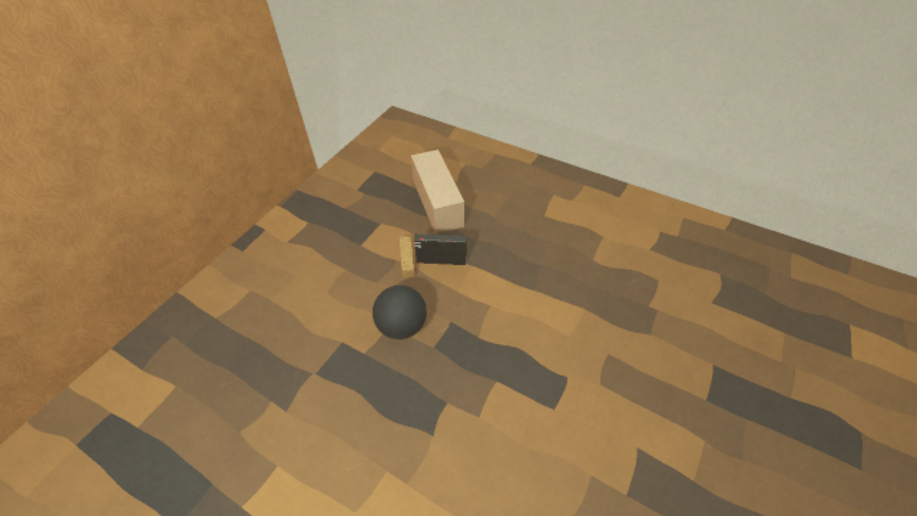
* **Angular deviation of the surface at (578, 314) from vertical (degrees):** 90
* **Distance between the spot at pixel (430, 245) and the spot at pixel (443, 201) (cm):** 7.5
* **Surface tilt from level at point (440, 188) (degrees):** 0
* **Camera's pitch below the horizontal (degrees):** 51
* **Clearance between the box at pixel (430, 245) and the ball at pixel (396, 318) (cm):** 7.1
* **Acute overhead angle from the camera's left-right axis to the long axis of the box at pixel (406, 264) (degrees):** 82
